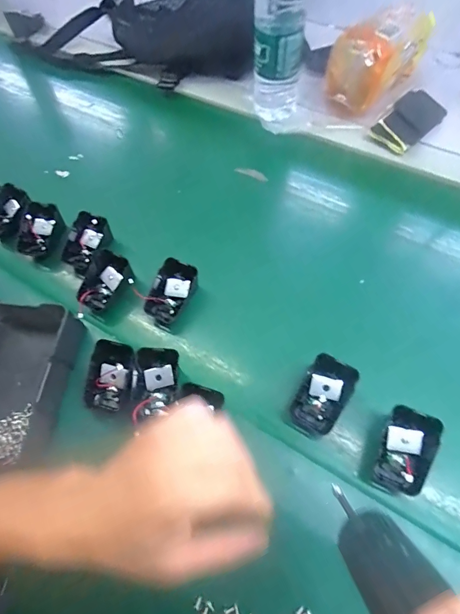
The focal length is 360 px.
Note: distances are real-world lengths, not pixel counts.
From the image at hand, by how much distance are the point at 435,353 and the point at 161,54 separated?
73.6 cm

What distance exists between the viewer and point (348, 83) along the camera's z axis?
516 millimetres

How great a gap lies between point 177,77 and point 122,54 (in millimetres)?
137

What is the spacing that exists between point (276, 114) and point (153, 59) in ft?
0.784

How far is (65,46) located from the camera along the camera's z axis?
0.665 m

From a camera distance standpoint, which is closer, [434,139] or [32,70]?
[434,139]

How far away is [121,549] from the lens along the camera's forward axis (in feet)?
0.657

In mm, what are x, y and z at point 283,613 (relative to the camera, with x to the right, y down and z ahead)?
(42, 246, 282)

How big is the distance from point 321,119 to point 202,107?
0.183 meters

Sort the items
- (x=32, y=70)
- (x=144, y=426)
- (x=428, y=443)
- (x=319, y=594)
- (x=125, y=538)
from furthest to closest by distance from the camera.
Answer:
(x=32, y=70)
(x=428, y=443)
(x=319, y=594)
(x=144, y=426)
(x=125, y=538)

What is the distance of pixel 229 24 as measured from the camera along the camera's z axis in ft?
1.940

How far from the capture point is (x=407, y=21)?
490mm

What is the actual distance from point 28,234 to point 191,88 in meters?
0.361

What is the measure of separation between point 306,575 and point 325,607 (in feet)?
0.079

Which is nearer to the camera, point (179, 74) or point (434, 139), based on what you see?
point (434, 139)

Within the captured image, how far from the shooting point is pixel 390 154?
1.660ft

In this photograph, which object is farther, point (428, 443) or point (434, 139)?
point (434, 139)

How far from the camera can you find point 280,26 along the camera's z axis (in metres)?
0.436

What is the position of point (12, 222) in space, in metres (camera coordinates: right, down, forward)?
(-0.286, -0.110, 0.470)

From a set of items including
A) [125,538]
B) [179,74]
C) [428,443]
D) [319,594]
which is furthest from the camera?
[179,74]

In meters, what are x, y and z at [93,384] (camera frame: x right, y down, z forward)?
(-0.137, 0.078, 0.355)

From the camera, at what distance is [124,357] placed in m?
0.352

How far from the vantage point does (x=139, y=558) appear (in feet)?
0.664
